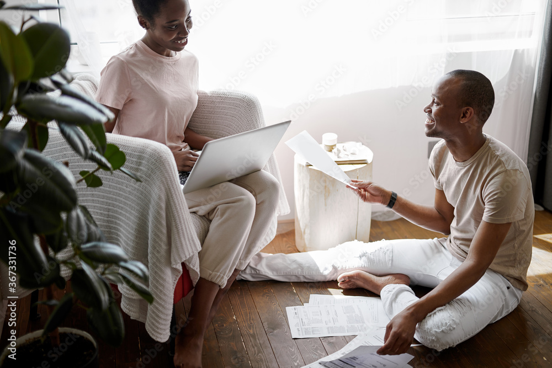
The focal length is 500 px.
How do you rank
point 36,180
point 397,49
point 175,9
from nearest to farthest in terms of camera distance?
point 36,180 → point 175,9 → point 397,49

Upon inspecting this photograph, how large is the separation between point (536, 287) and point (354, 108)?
1.13 meters

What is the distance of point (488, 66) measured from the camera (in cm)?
251

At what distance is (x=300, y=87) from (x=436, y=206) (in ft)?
2.88

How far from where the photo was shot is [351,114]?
8.20ft

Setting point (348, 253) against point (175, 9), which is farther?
point (348, 253)

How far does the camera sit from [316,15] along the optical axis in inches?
90.0

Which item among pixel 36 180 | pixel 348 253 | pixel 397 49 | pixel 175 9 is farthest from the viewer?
pixel 397 49

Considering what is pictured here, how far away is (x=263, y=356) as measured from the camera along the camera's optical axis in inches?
63.6

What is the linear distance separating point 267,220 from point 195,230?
1.06 ft

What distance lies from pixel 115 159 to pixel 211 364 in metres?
0.77

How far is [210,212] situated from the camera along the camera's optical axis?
1.63 metres

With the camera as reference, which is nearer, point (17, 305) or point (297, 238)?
point (17, 305)

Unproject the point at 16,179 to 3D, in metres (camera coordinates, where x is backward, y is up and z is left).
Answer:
(-0.78, 0.01, 0.40)

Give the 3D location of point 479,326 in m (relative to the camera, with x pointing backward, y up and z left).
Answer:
(-1.64, -0.47, -0.67)

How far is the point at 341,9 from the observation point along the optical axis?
2297 millimetres

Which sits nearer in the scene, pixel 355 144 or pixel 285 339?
pixel 285 339

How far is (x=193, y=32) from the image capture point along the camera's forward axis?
2184 millimetres

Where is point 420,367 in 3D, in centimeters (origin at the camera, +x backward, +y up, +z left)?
(-154, -56, -44)

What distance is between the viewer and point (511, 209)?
5.05ft

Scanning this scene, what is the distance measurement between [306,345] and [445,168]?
2.63 ft

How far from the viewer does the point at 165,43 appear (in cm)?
172

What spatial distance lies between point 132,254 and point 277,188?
532 millimetres
